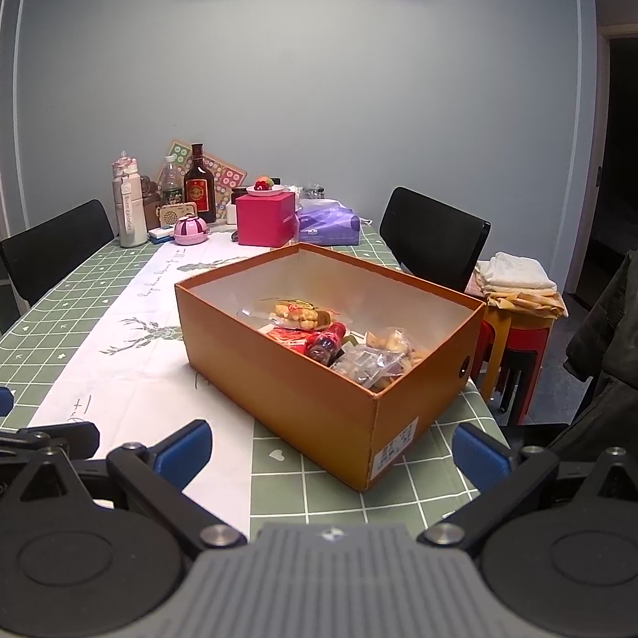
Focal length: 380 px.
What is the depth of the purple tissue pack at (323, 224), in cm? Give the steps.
Real span ≈ 14.3 cm
Opposite edges: (300, 225), (360, 224)
Span in pixels = √((360 − 300)² + (225 − 224)²) = 60 px
Depth = focal length × real span / span in pixels = 380 × 14.3 / 60 = 90.6 cm
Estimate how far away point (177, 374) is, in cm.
46.0
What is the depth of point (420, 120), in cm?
104.7
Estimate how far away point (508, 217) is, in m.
1.24
